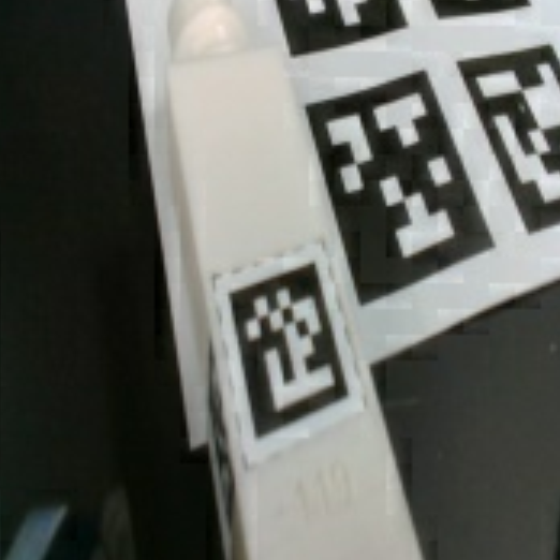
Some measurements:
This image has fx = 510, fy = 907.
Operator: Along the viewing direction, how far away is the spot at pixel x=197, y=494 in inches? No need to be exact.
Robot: Somewhere near 5 in.
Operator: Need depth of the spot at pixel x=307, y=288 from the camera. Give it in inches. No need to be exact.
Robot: Around 4 in.
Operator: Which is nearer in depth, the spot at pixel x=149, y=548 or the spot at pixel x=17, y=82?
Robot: The closer one is the spot at pixel x=149, y=548.
